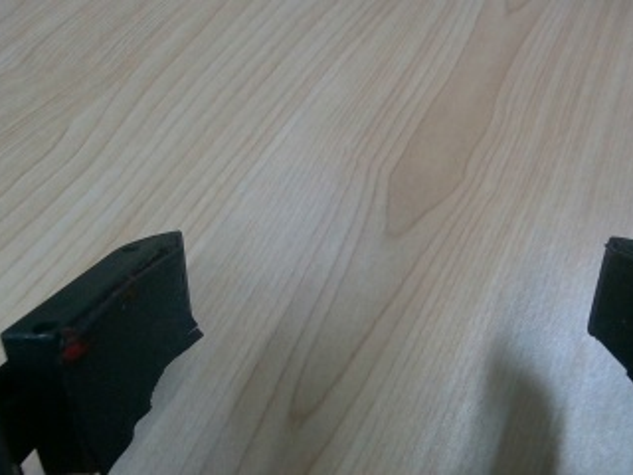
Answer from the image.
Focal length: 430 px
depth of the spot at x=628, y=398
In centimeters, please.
Somewhere near 10.1 centimeters.
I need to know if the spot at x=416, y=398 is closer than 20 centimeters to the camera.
Yes
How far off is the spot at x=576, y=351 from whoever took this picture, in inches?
Around 4.3 inches.
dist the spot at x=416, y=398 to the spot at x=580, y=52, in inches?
6.2 inches
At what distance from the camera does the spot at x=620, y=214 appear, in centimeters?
12.8 centimeters.
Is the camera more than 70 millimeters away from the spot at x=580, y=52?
Yes
